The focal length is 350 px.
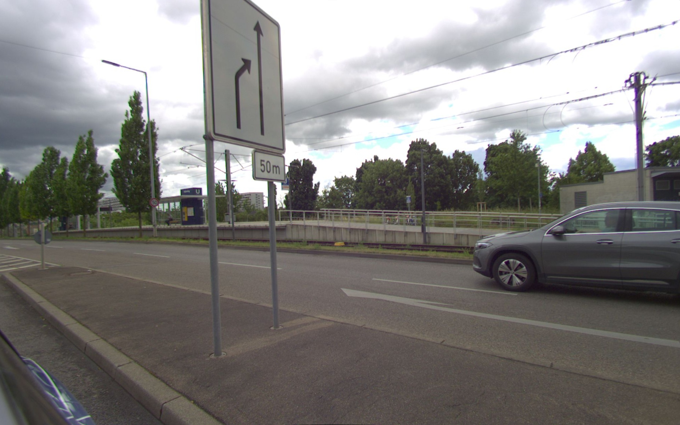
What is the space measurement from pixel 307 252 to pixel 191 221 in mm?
24749

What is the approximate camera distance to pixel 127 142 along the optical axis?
2543cm

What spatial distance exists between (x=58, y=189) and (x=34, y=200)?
6224 mm

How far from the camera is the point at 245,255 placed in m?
14.0

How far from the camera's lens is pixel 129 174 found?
25152 millimetres

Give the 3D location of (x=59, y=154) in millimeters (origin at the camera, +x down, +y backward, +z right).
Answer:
(-6220, -40087, -31196)

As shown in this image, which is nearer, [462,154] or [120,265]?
[120,265]

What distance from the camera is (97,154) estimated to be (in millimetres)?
33626

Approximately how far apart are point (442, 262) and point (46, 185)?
44796mm

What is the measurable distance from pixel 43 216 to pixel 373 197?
37405 millimetres

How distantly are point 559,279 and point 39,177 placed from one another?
48995mm

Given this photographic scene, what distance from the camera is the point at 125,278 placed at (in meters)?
8.25

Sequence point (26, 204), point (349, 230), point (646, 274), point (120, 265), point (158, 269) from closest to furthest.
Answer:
point (646, 274) → point (158, 269) → point (120, 265) → point (349, 230) → point (26, 204)

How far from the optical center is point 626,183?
951 inches

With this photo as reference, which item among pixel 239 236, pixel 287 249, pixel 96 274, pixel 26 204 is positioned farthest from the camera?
pixel 26 204

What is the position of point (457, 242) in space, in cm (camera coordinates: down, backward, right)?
(143, -1705, 594)

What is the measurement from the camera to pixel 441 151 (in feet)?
150

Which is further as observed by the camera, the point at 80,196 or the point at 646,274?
the point at 80,196

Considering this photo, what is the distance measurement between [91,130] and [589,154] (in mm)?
52713

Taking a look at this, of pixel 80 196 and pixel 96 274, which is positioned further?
pixel 80 196

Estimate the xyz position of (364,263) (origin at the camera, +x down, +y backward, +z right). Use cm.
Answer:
(154, -1081, 92)

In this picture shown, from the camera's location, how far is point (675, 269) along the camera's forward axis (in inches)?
207

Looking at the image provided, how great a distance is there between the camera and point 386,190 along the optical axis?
142ft
